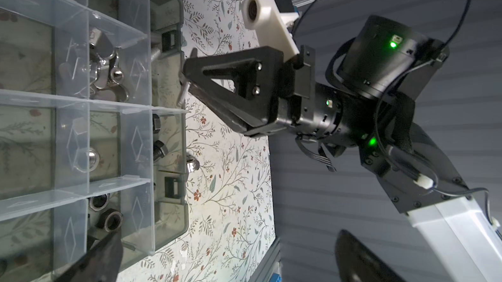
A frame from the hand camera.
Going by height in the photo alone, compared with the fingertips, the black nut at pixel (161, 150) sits higher.
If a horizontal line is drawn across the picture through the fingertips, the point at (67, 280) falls below it.
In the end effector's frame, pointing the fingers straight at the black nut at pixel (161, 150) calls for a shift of 8.5 cm left and 7.2 cm down.
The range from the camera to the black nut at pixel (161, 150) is 28.4 cm.
